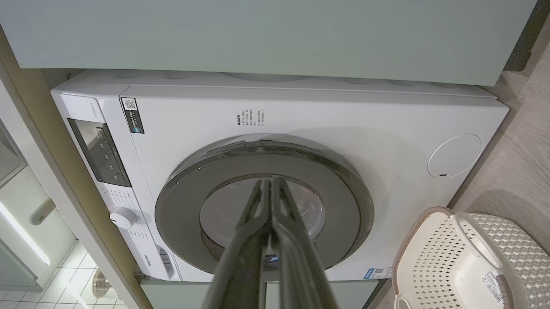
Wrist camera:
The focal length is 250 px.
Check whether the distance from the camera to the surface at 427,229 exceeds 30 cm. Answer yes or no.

Yes.

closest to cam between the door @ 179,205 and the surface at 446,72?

The surface at 446,72.

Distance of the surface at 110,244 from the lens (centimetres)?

Approximately 64.0 cm.

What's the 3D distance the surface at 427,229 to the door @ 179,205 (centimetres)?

Approximately 53.4 cm.

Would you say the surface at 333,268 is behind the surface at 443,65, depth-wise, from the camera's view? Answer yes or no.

Yes.

